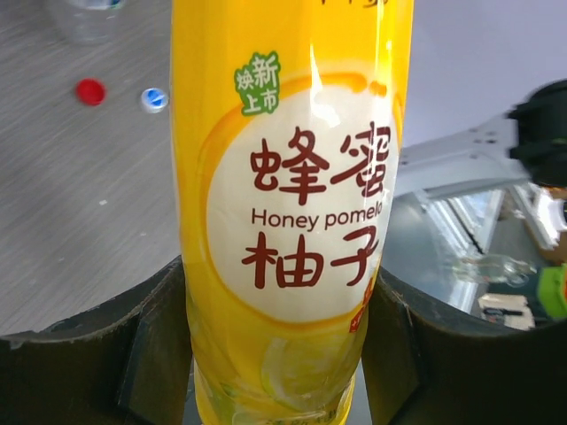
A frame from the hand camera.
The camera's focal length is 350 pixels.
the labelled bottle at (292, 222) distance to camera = 0.082 meters
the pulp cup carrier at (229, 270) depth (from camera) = no pulp cup carrier in this image
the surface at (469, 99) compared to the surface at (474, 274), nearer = the surface at (469, 99)
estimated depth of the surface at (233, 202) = 0.081 meters
